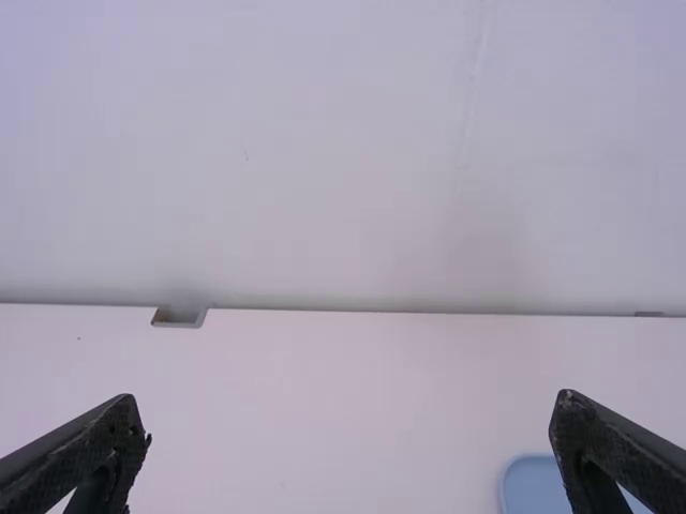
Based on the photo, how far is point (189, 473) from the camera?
37.8 cm

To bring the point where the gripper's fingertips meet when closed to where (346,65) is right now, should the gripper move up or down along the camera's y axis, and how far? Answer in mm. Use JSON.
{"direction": "up", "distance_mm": 206}

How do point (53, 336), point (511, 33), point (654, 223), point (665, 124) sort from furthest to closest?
point (53, 336)
point (654, 223)
point (665, 124)
point (511, 33)

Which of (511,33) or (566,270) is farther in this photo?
(566,270)

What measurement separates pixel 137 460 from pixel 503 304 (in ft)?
1.652

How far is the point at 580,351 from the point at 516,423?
0.425ft

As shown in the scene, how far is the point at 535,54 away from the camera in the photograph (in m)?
0.352

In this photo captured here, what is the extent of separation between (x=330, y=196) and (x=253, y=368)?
0.206 m

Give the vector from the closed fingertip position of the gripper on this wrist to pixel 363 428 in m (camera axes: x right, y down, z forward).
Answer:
(0.018, 0.127, 0.313)

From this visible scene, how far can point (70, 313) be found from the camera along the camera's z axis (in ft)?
1.744

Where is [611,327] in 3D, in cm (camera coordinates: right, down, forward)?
(31.7, 7.7, 49.5)

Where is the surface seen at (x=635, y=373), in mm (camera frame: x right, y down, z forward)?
(312, 119, 446)

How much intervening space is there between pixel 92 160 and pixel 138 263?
140 millimetres

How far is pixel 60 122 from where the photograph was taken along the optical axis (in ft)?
1.344

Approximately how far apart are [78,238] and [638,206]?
630mm

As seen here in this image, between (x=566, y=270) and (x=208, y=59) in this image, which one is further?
(x=566, y=270)

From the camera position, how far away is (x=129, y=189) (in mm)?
454

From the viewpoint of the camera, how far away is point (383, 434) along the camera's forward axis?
0.402m

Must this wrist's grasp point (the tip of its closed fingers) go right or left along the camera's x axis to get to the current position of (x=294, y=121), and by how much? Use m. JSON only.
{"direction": "left", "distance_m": 0.048}

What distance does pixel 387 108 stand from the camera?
0.386 m

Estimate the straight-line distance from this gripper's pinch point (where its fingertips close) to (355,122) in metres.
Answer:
0.343

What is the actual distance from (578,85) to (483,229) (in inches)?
6.40

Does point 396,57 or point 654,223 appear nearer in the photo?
point 396,57

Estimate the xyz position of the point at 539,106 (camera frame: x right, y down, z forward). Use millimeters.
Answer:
(176, -141, 377)

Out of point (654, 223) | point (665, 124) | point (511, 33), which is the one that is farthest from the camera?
point (654, 223)

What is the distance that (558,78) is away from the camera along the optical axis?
0.362m

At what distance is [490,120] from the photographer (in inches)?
15.24
